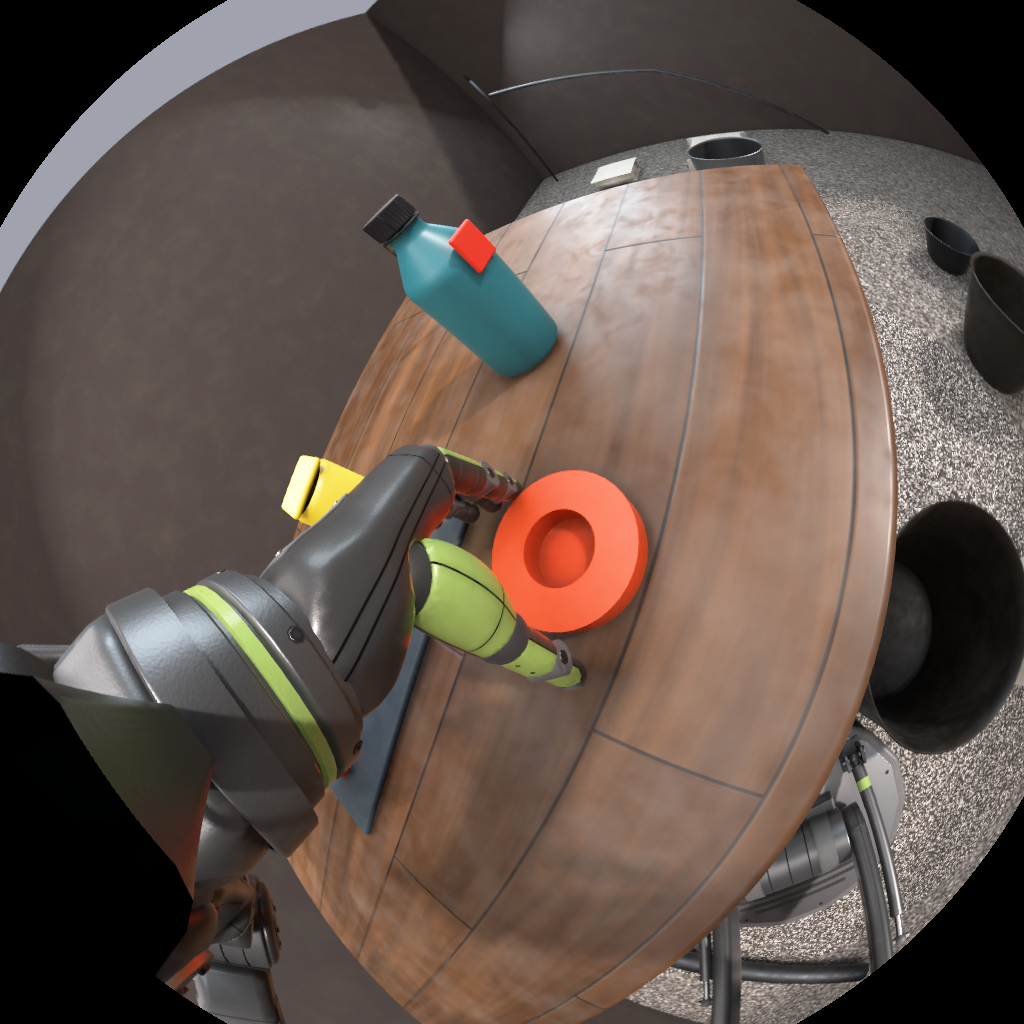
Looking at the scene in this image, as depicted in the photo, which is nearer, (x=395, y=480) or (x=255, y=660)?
(x=255, y=660)

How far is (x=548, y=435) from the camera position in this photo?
0.789 ft

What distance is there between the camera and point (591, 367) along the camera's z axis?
236 mm

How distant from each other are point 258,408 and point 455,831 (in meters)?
1.803

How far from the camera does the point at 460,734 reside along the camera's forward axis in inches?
8.02

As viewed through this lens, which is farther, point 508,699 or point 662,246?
point 662,246

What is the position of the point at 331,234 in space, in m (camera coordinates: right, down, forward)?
(-0.988, -1.518, 1.330)

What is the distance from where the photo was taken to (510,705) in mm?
191

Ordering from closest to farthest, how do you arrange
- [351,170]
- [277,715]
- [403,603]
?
[277,715] → [403,603] → [351,170]

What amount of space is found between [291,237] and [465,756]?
217.0cm

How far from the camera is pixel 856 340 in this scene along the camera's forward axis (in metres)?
0.120

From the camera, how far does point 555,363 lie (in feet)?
0.851

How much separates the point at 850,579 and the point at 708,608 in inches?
2.93

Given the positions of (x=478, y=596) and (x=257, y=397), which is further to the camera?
(x=257, y=397)

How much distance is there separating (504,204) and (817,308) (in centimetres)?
312.9

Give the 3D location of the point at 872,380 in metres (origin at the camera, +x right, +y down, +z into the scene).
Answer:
(0.201, -0.073, 0.113)

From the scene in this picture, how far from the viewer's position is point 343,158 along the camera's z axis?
1.159m

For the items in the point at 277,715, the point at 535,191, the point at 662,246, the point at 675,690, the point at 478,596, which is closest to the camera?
the point at 277,715

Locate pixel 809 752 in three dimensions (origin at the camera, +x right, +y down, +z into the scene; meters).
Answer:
(0.133, 0.108, 0.091)

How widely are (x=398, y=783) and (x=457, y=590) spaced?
9.70 inches

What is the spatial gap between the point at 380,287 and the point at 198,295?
1033 millimetres

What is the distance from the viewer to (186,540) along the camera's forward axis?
45.26 inches

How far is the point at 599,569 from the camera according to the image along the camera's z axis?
16.9cm
